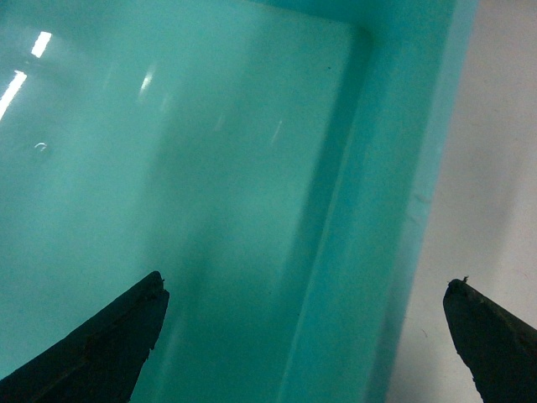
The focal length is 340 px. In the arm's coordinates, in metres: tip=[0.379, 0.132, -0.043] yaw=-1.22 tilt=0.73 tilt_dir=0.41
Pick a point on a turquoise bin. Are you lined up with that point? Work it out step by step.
Turquoise bin: at (243, 149)
Going straight down, the gripper lands at: (302, 281)
Offset right in the image ≈ -0.029 m
Offset up in the image ≈ 0.064 m
Image right, in the arm's axes = (cos(yaw), sin(yaw)) = (cos(-1.22), sin(-1.22)) = (0.344, -0.939)
Image up, in the arm's axes = (-sin(yaw), cos(yaw)) = (0.939, 0.344)
Move = offset right * image right + offset up * image up = -0.029 * (0.344, -0.939) + 0.064 * (0.939, 0.344) = (0.050, 0.049) m
New position = tip + move = (0.379, 0.132) + (0.050, 0.049) = (0.429, 0.181) m
Length of the move = sqrt(0.050^2 + 0.049^2) = 0.070 m
Lined up (within 0.02 m)? 0.070 >= 0.02, so no
